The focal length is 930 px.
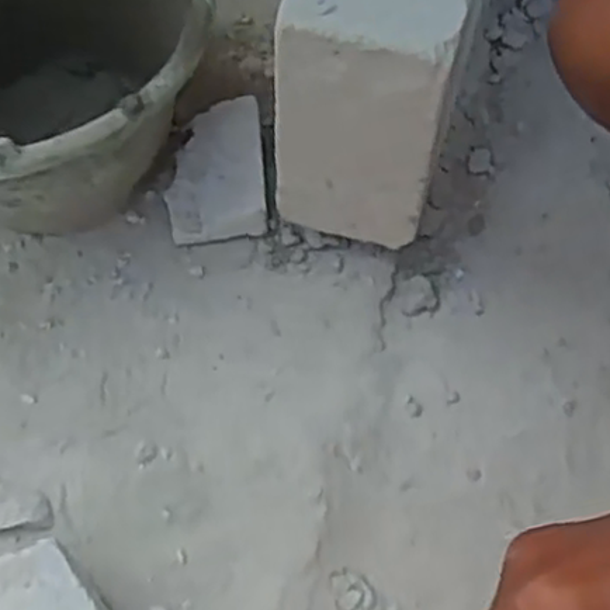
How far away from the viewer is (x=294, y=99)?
53.7 centimetres

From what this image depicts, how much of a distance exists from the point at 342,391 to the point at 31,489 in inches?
7.96

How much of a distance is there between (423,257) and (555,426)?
0.477ft

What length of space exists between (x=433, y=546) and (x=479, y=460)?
62 mm

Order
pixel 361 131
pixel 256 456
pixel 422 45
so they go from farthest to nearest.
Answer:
1. pixel 256 456
2. pixel 361 131
3. pixel 422 45

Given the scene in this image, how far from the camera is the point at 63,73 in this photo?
2.399ft

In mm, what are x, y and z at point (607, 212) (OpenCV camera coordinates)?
(231, -71, 703)

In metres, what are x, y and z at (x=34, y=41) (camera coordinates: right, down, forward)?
(-0.211, -0.205, 0.707)

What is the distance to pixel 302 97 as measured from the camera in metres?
0.534

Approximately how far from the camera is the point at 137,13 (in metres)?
0.690

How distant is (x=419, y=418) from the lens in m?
0.625

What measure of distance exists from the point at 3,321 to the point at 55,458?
0.355 feet

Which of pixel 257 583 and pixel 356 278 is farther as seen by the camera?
pixel 356 278

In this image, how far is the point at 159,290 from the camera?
656mm

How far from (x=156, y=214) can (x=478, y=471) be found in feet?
0.949

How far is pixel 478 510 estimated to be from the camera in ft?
1.976

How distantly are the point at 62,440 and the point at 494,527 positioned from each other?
0.276m

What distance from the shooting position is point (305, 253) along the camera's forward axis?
2.174ft

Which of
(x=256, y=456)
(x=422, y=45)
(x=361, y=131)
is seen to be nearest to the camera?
(x=422, y=45)

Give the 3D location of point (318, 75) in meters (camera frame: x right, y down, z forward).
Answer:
(0.008, -0.129, 0.508)

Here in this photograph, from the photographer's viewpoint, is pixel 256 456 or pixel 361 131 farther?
pixel 256 456

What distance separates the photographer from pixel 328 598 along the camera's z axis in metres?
0.576
